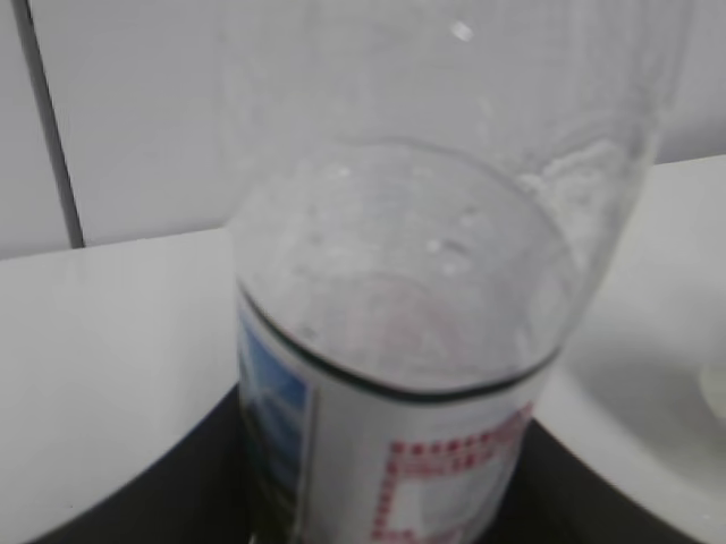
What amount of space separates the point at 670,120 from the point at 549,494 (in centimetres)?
50.7

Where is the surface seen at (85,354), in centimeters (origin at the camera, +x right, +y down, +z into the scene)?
(-13.7, 5.0, 27.8)

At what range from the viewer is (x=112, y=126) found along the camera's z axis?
34.3 centimetres

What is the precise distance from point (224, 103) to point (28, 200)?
13.4 centimetres

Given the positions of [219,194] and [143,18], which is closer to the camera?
[143,18]

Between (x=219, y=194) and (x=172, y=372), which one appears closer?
(x=172, y=372)

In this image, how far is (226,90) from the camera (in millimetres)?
355

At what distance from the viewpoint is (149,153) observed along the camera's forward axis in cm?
36.0

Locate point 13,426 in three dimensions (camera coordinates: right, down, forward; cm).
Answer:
(-14.7, 7.3, 23.6)

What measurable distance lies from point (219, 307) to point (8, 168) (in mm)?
153

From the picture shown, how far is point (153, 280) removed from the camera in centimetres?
33.6

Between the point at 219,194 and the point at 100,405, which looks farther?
the point at 219,194

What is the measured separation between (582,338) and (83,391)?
254mm

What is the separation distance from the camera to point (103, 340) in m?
0.287

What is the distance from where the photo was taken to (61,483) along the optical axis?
0.215 meters

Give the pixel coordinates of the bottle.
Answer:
(398, 339)

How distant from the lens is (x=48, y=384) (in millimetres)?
259

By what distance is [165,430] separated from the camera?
240 mm
